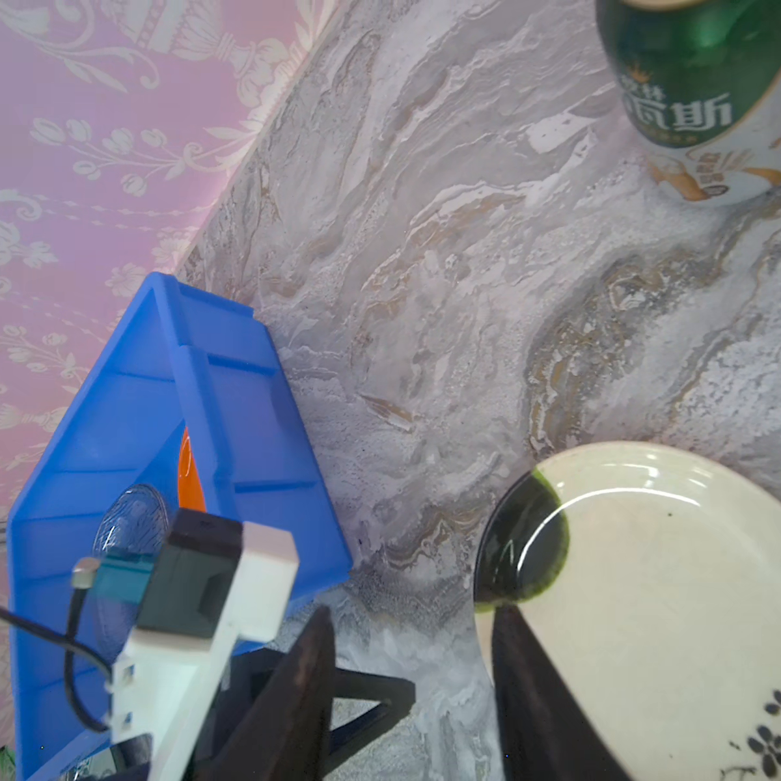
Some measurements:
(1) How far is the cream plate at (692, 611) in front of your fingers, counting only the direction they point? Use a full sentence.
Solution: The axial distance from the jaws to the cream plate at (692, 611) is 6 centimeters.
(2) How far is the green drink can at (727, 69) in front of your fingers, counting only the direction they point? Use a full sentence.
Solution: The axial distance from the jaws to the green drink can at (727, 69) is 8 centimeters.
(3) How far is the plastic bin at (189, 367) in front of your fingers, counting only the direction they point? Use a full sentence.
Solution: The axial distance from the jaws to the plastic bin at (189, 367) is 19 centimeters.
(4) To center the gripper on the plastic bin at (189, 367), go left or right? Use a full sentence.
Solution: From the hand's current position, the plastic bin at (189, 367) is to the left.
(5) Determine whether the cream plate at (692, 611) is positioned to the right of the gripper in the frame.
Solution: yes
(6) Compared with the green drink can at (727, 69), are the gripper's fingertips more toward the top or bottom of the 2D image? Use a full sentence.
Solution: The gripper's fingertips are nearer the bottom of the 2D image than the green drink can at (727, 69).
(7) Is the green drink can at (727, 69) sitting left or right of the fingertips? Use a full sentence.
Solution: To center on the green drink can at (727, 69), the arm must translate right.
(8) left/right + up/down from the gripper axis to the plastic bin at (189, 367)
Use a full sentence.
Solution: To line the gripper up with the plastic bin at (189, 367) in its own frame, it should move 14 centimeters to the left and 3 centimeters down.
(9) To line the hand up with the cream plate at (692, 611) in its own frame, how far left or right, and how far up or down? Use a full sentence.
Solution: Aligning the claw with the cream plate at (692, 611) in gripper coordinates takes 12 centimeters to the right and 8 centimeters down.
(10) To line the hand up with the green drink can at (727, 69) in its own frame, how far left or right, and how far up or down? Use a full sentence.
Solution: To center the green drink can at (727, 69) on the tool axis, the gripper moves 9 centimeters to the right and 11 centimeters up.
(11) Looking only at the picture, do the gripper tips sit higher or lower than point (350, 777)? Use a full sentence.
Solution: In the picture, the gripper tips appear higher than point (350, 777).
